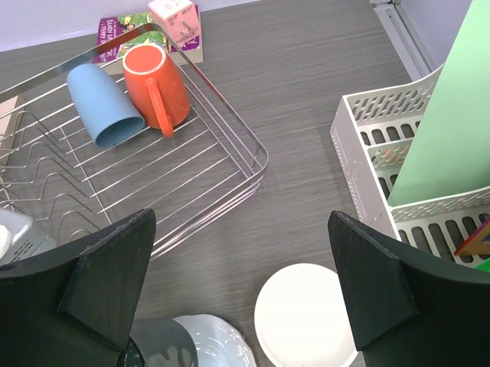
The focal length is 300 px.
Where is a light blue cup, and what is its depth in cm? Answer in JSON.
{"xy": [111, 118], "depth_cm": 39.7}
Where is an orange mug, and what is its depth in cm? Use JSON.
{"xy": [157, 91], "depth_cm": 39.0}
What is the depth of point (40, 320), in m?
0.068
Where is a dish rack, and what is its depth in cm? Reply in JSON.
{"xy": [77, 186], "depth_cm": 46.9}
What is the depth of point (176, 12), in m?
0.487
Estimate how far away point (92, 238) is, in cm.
10.3
